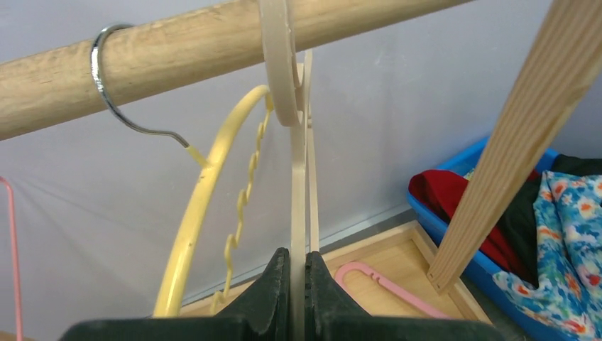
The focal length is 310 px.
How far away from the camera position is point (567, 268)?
0.436 metres

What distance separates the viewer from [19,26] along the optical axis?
0.966 ft

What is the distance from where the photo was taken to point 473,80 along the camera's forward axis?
58.9 centimetres

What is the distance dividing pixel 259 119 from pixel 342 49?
158 millimetres

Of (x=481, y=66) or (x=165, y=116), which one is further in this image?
(x=481, y=66)

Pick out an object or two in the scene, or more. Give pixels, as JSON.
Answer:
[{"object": "metal hook", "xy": [99, 79]}, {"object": "beige hanger", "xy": [298, 185]}, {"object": "yellow hanger", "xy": [193, 214]}, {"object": "round rod", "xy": [177, 50]}]

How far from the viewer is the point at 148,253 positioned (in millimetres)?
597

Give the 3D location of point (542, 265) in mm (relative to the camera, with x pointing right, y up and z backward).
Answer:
(337, -129, -422)

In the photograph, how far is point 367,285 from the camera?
1.909 ft

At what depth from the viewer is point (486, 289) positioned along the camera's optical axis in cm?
52.9

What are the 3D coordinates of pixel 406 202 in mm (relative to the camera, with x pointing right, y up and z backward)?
(249, -69, -721)

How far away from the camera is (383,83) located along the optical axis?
509 mm

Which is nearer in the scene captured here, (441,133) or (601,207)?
(601,207)

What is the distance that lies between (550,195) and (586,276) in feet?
0.422

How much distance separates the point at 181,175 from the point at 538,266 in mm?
548

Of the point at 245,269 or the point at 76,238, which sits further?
the point at 245,269

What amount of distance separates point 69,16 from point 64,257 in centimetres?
41.5

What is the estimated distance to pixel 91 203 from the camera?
46.2 cm
